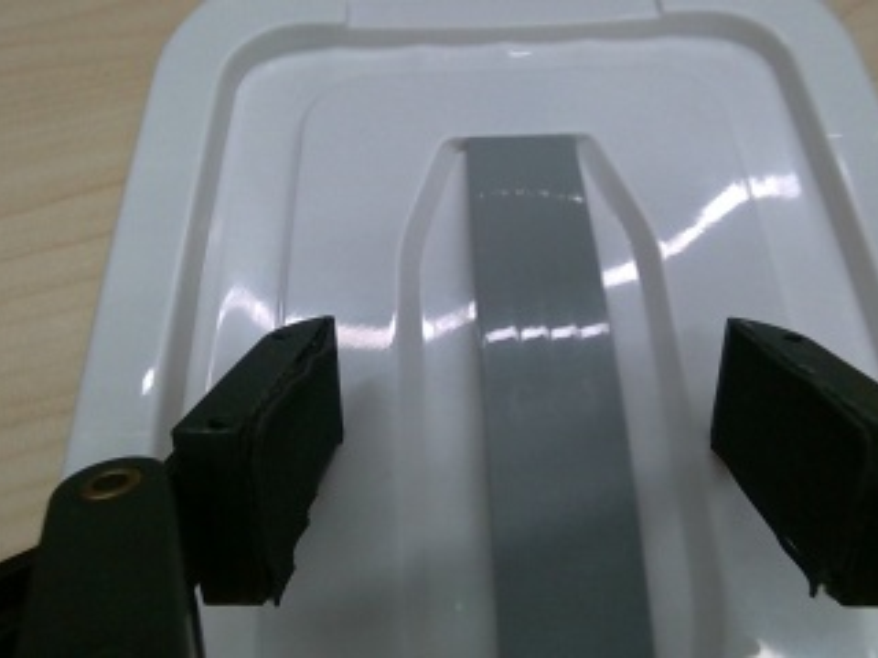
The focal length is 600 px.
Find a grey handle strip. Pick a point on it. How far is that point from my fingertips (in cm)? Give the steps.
Where the fingertips would meet: at (534, 363), depth: about 11.2 cm
Grey handle strip: at (563, 500), depth: about 10.9 cm
Ahead = object depth - fingertip depth = 10.9 - 11.2 = -0.3 cm
Right of the fingertips: about 0.5 cm
Down from the fingertips: about 2.5 cm
Straight-line distance = sqrt(ahead^2 + right^2 + down^2) = sqrt((-0.3)^2 + 0.5^2 + 2.5^2) = 2.6 cm
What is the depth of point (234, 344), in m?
0.119
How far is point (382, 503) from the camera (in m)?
0.109
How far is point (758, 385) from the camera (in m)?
0.083
